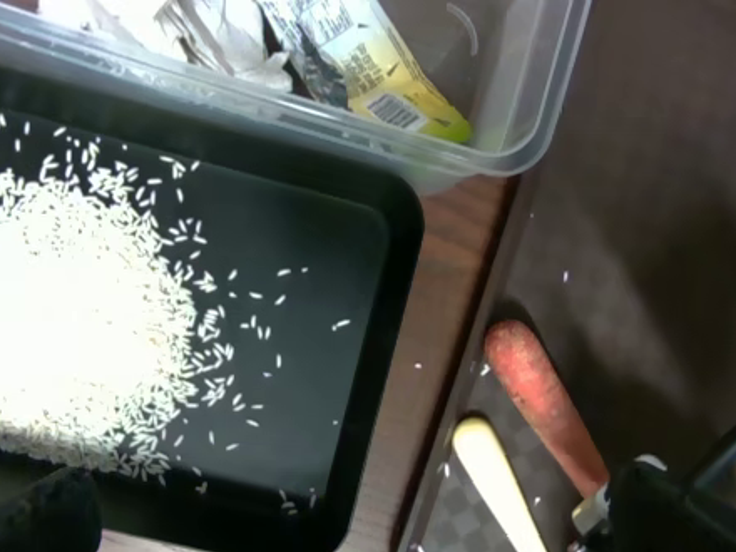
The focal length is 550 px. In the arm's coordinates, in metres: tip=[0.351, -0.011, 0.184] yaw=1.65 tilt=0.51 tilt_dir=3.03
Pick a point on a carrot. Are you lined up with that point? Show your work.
Carrot: at (516, 352)
Where the gripper would land: (310, 380)
Error right in the image ≈ 0.101 m
Error up in the image ≈ 0.016 m
Image right, in the arm's axes = (cos(yaw), sin(yaw)) = (cos(1.65), sin(1.65)) = (-0.079, 0.997)
Image up, in the arm's axes = (-sin(yaw), cos(yaw)) = (-0.997, -0.079)
Move = error right × image right + error up × image up = 0.101 × (-0.079, 0.997) + 0.016 × (-0.997, -0.079) = (-0.024, 0.099) m
New position = tip + move = (0.351, -0.011) + (-0.024, 0.099) = (0.327, 0.088) m
Distance to move = √((-0.024)² + 0.099²) = 0.102 m
Lined up (within 0.02 m)? 0.102 ≥ 0.02, so no
